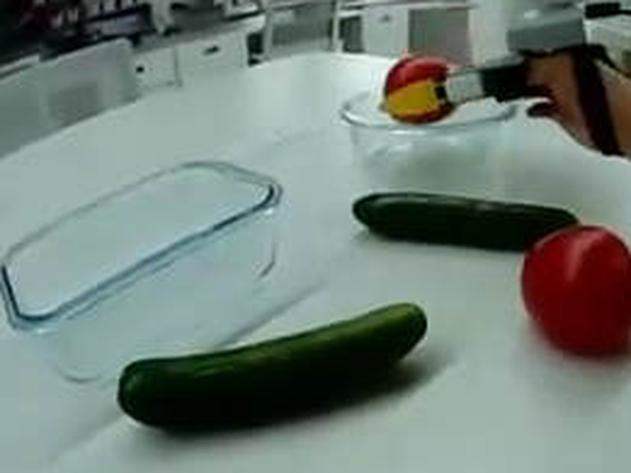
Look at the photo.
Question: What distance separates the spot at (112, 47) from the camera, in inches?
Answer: 42.5 in

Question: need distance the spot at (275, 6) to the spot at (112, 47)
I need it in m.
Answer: 1.737 m

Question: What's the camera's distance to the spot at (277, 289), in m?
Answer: 0.339 m

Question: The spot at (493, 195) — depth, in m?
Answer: 0.420 m

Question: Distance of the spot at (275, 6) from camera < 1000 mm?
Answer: no

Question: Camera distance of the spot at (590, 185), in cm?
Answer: 42.0 cm

